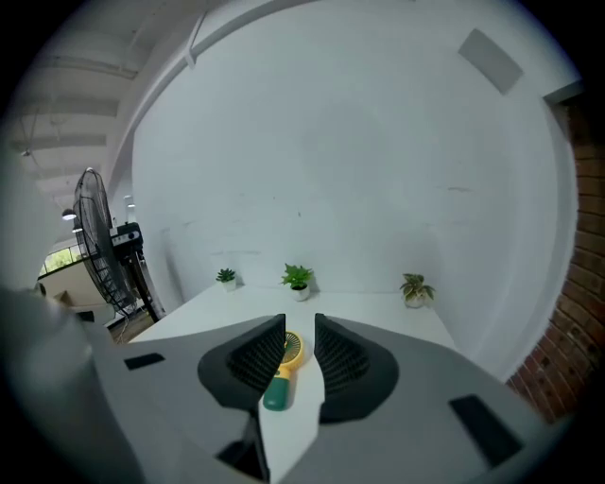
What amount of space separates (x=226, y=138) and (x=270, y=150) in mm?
201

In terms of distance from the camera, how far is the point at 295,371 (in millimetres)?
205

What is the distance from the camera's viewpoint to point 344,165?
1.095 feet

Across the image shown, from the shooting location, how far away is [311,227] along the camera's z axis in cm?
40.4

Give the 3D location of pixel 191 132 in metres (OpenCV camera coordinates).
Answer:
(-0.486, -0.497, 0.439)

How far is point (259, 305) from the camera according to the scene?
1.338 feet

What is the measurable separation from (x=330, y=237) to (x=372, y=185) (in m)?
0.179

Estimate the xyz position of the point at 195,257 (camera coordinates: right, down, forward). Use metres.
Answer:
(-0.518, 0.060, 0.603)

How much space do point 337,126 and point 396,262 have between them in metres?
0.403

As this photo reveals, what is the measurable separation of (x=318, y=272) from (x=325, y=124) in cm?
42.6

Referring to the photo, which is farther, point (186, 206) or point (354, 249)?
point (186, 206)

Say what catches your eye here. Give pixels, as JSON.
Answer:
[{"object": "fan", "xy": [282, 367]}]

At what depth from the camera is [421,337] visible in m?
0.215

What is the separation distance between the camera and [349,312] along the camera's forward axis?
0.339 m

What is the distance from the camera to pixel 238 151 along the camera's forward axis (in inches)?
15.94

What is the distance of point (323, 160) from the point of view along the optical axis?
0.345m

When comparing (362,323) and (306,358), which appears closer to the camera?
(306,358)

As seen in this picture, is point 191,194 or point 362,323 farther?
point 191,194
